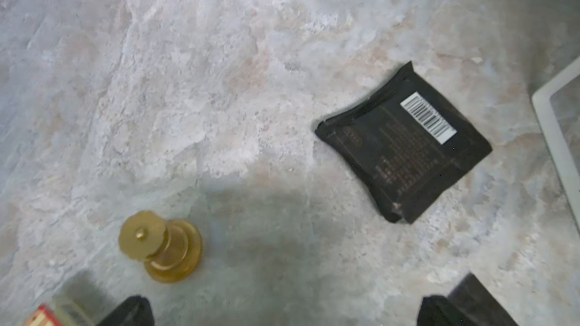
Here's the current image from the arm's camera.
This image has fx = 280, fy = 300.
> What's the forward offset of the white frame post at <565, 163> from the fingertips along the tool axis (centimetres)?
9.3 centimetres
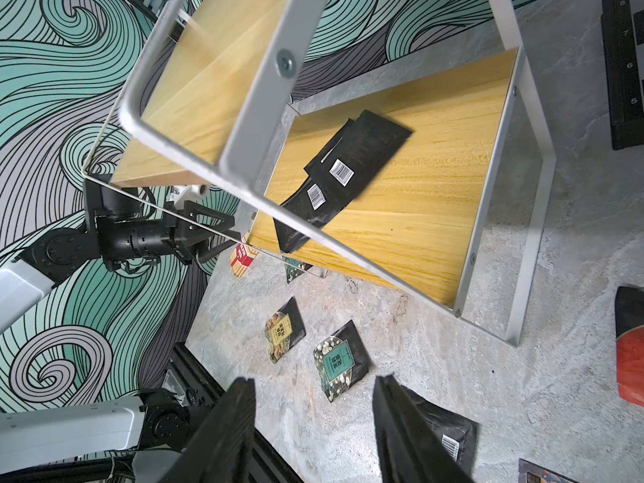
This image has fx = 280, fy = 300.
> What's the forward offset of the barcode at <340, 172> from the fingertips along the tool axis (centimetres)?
22.2 centimetres
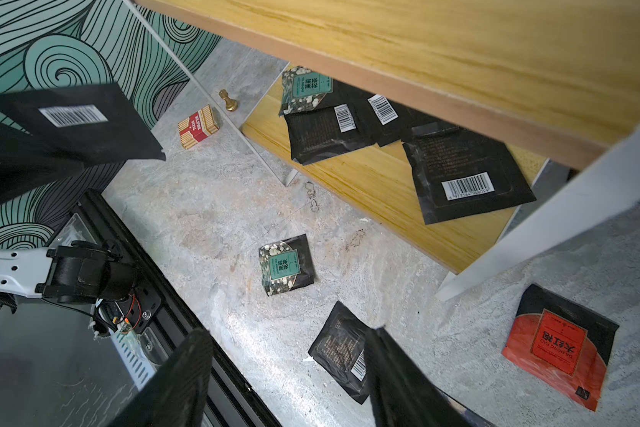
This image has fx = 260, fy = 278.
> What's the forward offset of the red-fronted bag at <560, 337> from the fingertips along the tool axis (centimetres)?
12.5 centimetres
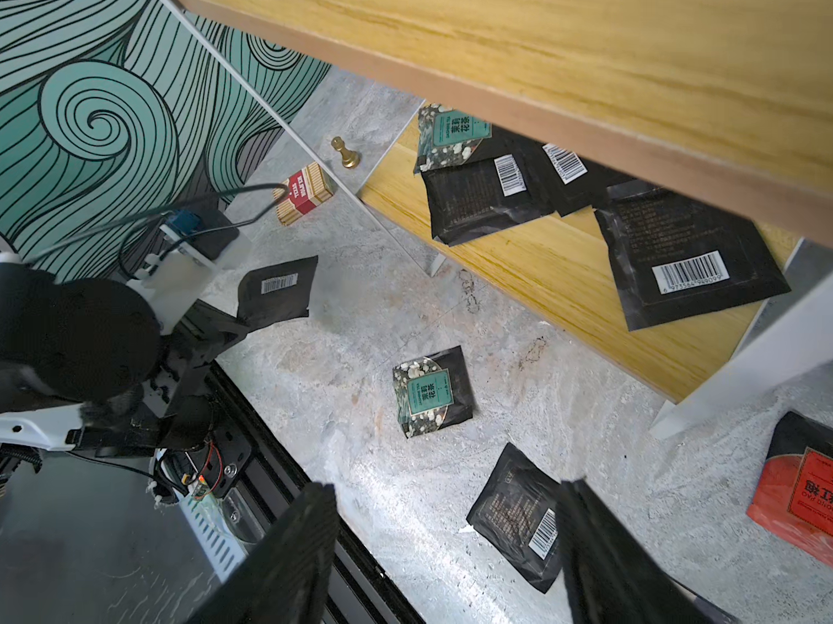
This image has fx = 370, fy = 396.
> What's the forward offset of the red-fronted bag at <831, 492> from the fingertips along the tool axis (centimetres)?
12.3 centimetres
